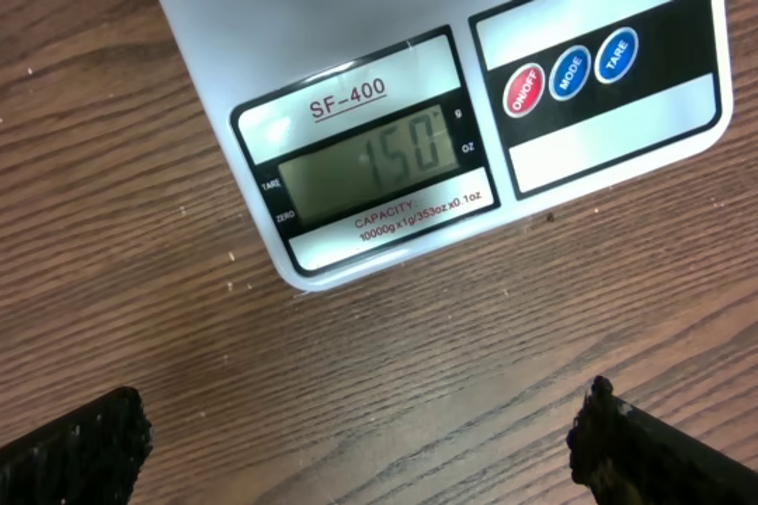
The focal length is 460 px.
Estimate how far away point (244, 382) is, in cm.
16.9
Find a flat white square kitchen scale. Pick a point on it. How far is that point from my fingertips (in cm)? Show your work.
Where the fingertips would meet: at (367, 415), depth ≈ 9.5 cm
Flat white square kitchen scale: at (383, 155), depth ≈ 13.8 cm
Ahead = object depth − fingertip depth = 13.8 − 9.5 = 4.3 cm
Right of the fingertips ≈ 0.5 cm
Down from the fingertips ≈ -6.4 cm
Total distance = √(ahead² + right² + down²) = √(4.3² + 0.5² + (-6.4)²) = 7.7 cm
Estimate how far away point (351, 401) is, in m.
0.172
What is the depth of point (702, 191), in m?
0.161
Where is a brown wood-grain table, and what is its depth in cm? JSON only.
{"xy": [90, 211], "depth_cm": 15.6}
